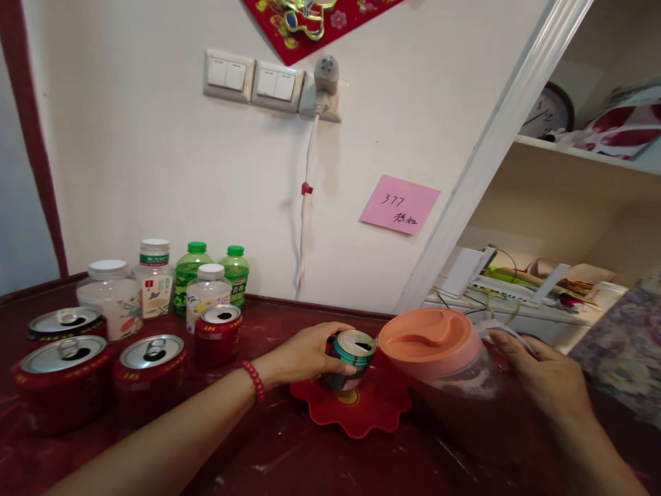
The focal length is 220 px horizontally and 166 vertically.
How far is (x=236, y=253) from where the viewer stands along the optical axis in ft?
1.460

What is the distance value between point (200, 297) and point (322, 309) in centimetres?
30.0

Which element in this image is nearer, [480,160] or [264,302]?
[480,160]

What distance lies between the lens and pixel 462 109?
0.414m

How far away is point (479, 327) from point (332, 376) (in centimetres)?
22.2

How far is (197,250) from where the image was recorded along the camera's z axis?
0.430 meters

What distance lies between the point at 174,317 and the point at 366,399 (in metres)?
0.418

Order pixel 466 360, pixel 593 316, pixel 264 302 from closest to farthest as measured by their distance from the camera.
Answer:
1. pixel 466 360
2. pixel 264 302
3. pixel 593 316

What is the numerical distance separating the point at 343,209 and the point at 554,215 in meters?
1.038

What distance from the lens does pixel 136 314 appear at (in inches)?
15.07

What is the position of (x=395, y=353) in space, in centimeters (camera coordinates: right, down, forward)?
(7.9, 17.0, 26.4)

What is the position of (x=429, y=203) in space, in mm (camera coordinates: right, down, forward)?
(221, -131, 481)

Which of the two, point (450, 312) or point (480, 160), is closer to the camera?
point (450, 312)

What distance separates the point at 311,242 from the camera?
0.522 metres

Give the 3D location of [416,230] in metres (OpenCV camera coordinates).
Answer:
(0.200, -0.053, 0.503)

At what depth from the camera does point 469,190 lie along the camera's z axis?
467mm

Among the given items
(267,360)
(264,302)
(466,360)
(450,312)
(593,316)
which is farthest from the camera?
(593,316)

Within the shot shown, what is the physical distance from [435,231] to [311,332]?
0.396 metres

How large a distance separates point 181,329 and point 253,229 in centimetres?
30.4

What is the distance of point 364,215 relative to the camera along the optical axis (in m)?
0.489

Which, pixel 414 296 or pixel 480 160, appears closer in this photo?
pixel 480 160

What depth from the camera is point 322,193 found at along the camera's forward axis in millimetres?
472

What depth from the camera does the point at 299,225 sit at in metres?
0.494
